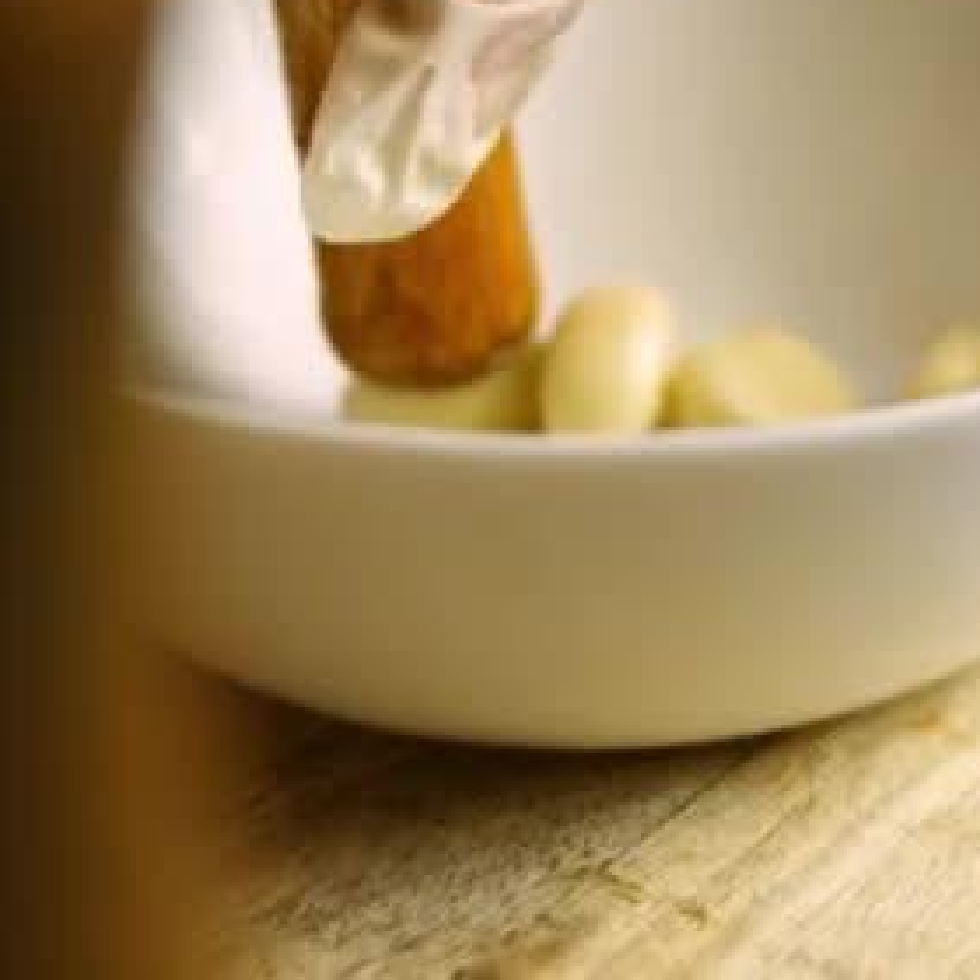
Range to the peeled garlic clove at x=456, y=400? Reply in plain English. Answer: The camera is 45.5 centimeters from the peeled garlic clove at x=456, y=400.
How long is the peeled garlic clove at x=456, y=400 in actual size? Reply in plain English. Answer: Probably 2.5 centimeters.
